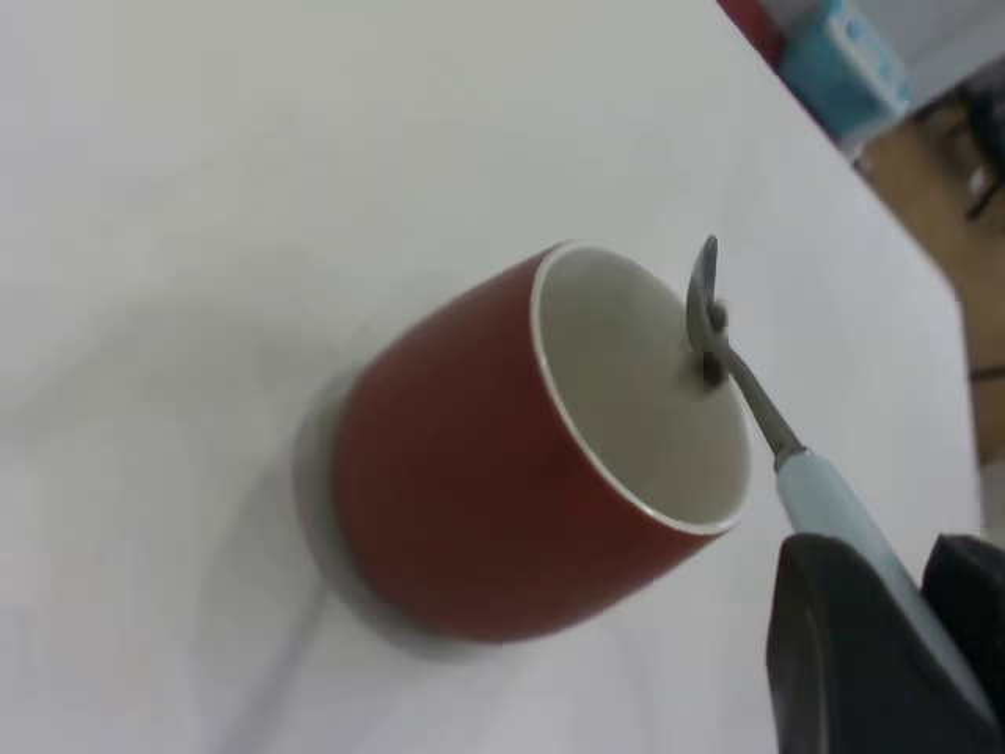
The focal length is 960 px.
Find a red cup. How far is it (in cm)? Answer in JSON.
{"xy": [539, 456], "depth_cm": 20.8}
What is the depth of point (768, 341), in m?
0.493
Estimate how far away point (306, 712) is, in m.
0.234
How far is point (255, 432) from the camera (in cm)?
26.0
